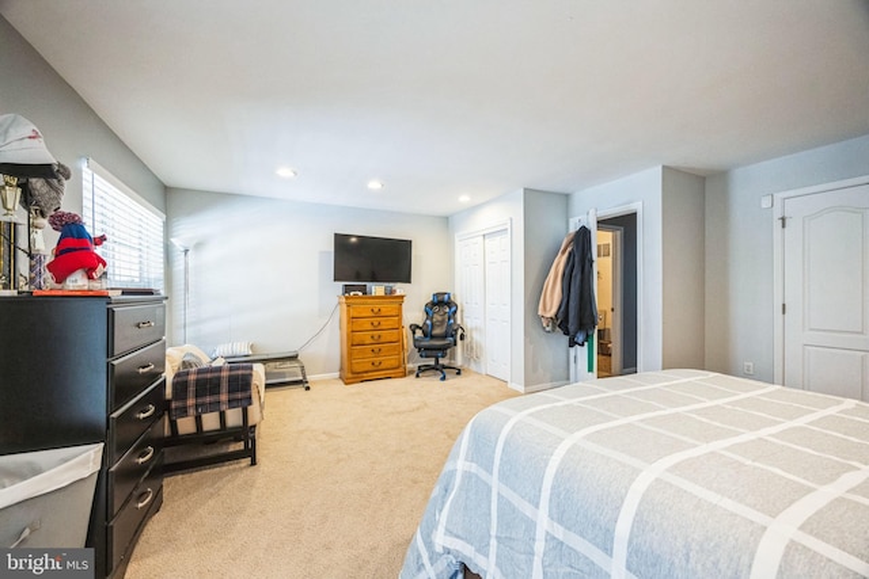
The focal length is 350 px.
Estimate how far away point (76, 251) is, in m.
1.256
